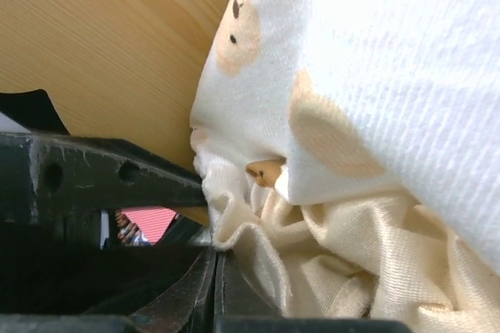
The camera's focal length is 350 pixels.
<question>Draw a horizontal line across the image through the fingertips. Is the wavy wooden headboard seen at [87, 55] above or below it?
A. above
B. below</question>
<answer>A.</answer>
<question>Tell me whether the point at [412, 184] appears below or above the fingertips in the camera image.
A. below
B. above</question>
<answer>B.</answer>
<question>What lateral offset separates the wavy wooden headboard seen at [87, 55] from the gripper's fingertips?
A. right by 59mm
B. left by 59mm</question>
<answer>B.</answer>
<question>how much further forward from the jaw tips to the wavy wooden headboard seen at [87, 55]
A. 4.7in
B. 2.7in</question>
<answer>B.</answer>
